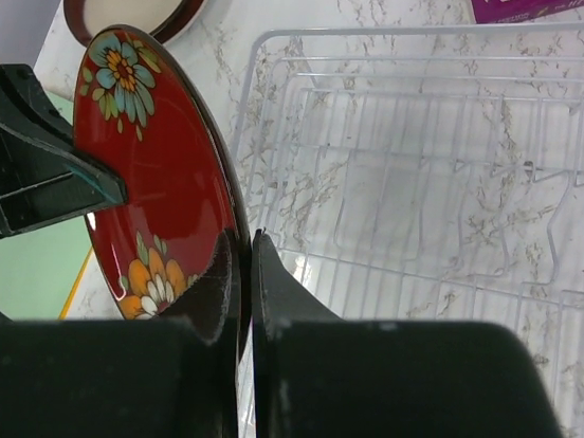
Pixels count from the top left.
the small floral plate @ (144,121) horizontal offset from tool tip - Left 48 millimeters.
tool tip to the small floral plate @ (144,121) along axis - 64 millimeters.
